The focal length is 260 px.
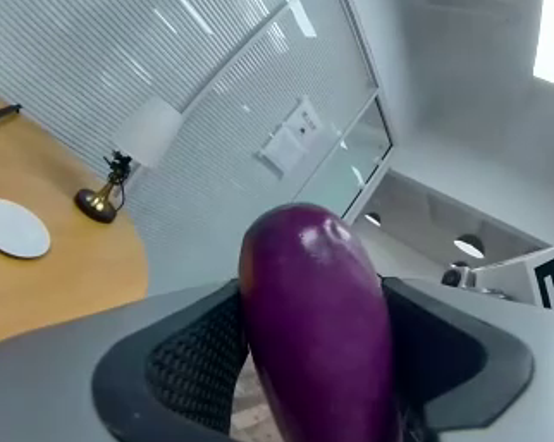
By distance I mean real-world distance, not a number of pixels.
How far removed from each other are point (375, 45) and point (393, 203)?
155.50 inches

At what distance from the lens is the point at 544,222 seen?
1.57 meters

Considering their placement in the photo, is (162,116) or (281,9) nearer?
(162,116)

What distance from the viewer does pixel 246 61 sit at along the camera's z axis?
45.34 inches

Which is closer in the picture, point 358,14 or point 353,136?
point 358,14

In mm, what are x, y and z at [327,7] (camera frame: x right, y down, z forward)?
(280, -1278, 1205)

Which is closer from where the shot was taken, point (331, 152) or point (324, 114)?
point (324, 114)

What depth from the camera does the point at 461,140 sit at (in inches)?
86.64

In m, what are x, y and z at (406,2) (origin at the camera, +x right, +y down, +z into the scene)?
(1.071, -1.792, 1.495)

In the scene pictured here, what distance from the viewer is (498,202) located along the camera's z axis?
182.4 centimetres

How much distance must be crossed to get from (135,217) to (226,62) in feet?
2.97

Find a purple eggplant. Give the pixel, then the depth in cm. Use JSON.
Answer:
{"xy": [322, 372], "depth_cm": 9.3}

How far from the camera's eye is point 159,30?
2.814ft

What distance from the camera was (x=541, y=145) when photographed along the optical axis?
1655 millimetres

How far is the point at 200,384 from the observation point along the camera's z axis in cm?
9.4

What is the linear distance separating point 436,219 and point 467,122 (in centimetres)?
256.4

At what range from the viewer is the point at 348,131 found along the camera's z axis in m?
1.94

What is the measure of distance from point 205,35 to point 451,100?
244.2 centimetres
